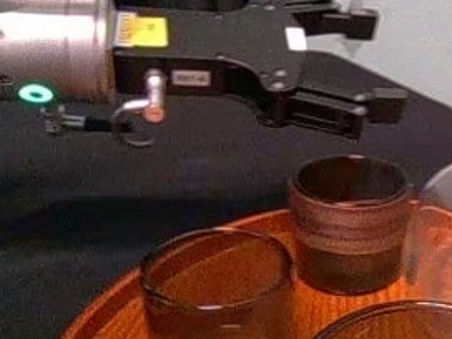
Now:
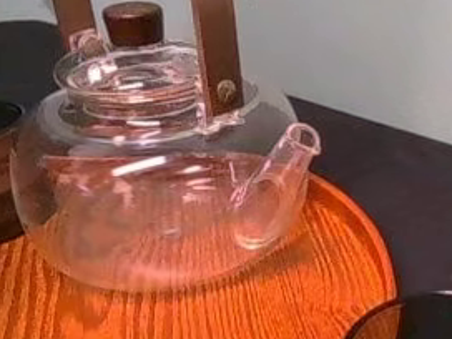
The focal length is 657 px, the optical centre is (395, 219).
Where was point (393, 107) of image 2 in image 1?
out of view
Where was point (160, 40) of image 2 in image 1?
out of view
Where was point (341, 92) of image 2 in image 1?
out of view
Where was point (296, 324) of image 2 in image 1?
out of view
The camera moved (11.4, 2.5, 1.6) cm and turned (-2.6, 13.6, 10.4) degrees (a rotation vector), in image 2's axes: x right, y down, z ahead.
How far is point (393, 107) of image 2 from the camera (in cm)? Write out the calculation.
Same point in image 1: out of view, so can't triangulate
Depth ≈ 50.7 cm
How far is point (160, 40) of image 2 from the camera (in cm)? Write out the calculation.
Same point in image 1: out of view, so can't triangulate
Depth ≈ 30.7 cm
